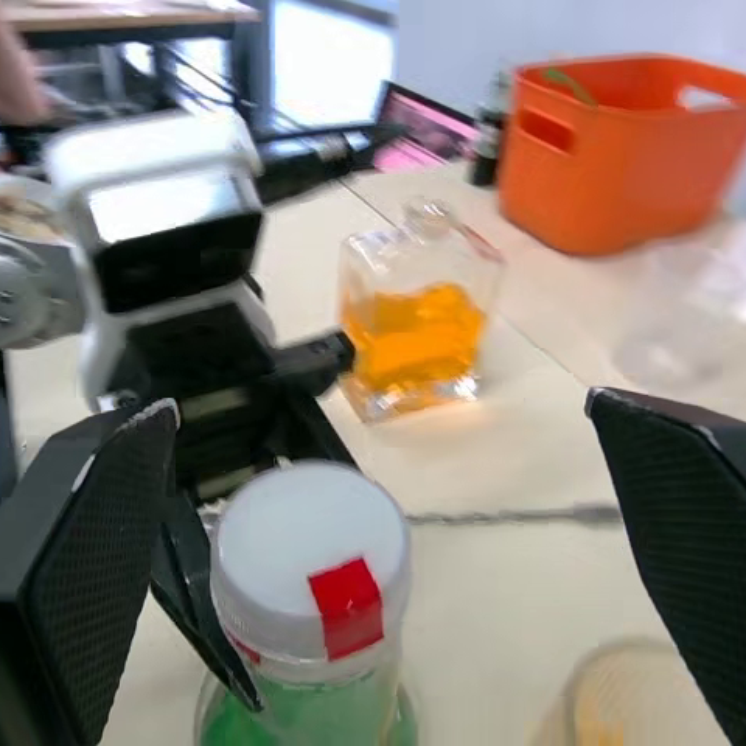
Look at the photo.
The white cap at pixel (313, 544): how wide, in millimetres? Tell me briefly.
The white cap at pixel (313, 544) is roughly 32 millimetres across.
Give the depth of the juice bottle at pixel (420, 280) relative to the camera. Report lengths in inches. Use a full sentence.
The juice bottle at pixel (420, 280) has a depth from the camera of 14.9 inches.
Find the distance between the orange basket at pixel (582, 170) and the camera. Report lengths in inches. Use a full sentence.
The range from the camera to the orange basket at pixel (582, 170) is 22.0 inches.
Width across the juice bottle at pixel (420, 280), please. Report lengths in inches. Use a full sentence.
The physical width of the juice bottle at pixel (420, 280) comes out to 3.9 inches.
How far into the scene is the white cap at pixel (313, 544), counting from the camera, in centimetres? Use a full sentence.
The camera is separated from the white cap at pixel (313, 544) by 9.8 centimetres.
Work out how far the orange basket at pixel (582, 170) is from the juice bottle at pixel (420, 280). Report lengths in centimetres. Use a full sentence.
Measured point to point, the orange basket at pixel (582, 170) and the juice bottle at pixel (420, 280) are 28.5 centimetres apart.
